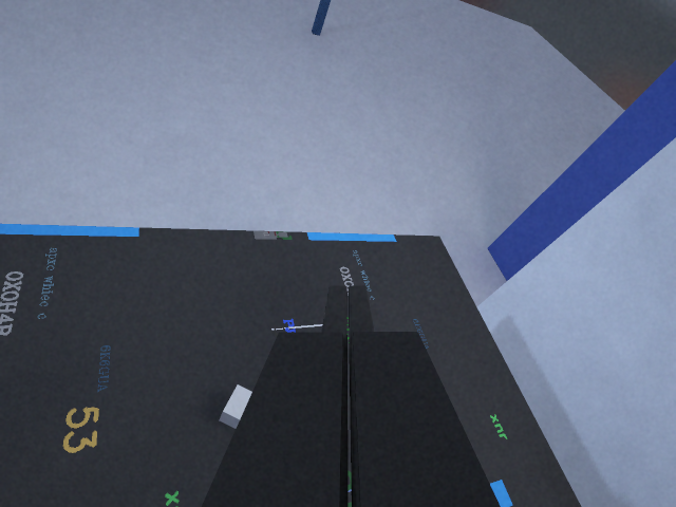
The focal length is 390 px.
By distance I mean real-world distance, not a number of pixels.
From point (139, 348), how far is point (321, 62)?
7.698ft

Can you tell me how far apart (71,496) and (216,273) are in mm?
175

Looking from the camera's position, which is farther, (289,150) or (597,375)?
(289,150)

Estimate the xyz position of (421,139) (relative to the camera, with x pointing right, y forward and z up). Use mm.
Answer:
(461, 2143, 624)

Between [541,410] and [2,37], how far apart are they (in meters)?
2.097

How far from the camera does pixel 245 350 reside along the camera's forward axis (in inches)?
11.99

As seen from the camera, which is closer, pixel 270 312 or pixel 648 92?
pixel 270 312

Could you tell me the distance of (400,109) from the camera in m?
2.287

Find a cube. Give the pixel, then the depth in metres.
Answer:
[236,407], 0.257 metres

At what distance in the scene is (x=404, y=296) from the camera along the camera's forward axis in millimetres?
399

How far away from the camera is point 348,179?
1.685 meters

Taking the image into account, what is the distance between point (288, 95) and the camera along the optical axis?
6.367 ft

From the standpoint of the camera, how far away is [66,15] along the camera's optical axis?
1.702 metres

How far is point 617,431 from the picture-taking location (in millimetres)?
525

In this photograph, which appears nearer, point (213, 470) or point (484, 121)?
point (213, 470)

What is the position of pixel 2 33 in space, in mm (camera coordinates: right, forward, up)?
(-1279, 1489, 840)

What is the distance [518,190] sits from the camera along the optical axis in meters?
2.171

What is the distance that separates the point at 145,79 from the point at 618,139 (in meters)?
1.769
